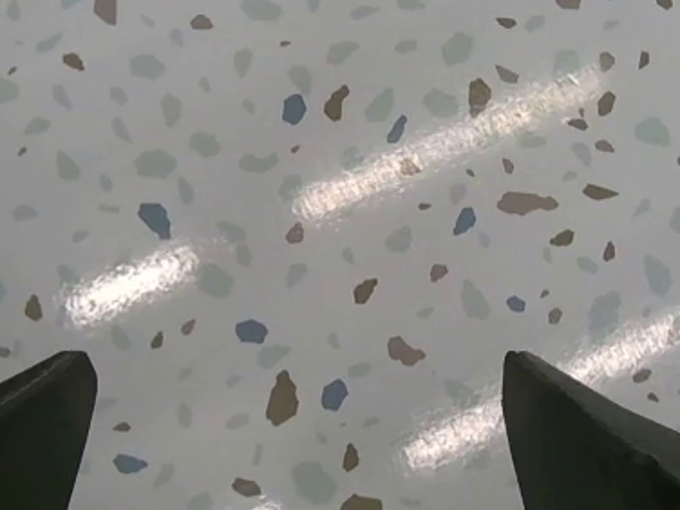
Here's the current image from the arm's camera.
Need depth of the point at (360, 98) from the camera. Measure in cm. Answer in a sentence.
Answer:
Along the camera's viewing axis, the point at (360, 98) is 36.2 centimetres out.
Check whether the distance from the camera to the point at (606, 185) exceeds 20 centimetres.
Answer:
yes
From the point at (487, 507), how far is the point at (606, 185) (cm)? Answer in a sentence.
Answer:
The vector from the point at (487, 507) to the point at (606, 185) has a length of 17.4 centimetres.
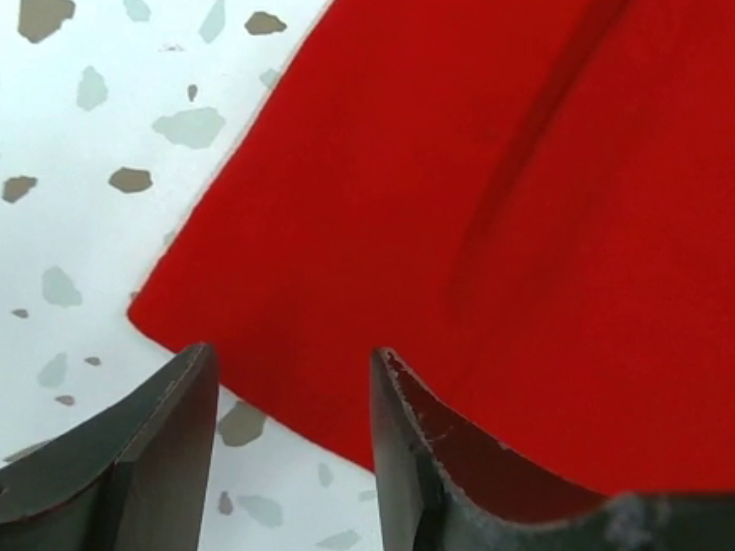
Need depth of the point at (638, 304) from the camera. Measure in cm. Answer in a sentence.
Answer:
Along the camera's viewing axis, the point at (638, 304) is 21.8 centimetres out.
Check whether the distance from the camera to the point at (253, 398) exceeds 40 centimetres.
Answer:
no
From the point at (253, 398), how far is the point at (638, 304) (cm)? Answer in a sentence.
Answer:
The vector from the point at (253, 398) to the point at (638, 304) has a length of 13.0 centimetres.
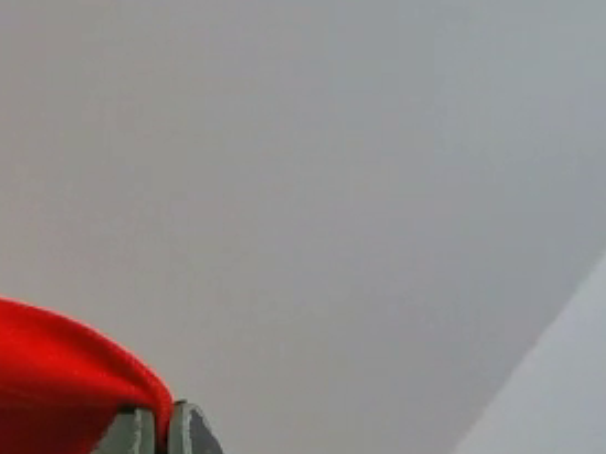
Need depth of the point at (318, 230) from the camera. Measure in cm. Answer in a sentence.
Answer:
Along the camera's viewing axis, the point at (318, 230) is 63.4 centimetres out.
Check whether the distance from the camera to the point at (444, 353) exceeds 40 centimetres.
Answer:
yes
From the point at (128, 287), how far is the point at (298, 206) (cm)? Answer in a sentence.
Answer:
The vector from the point at (128, 287) to the point at (298, 206) has a length of 13.9 centimetres.
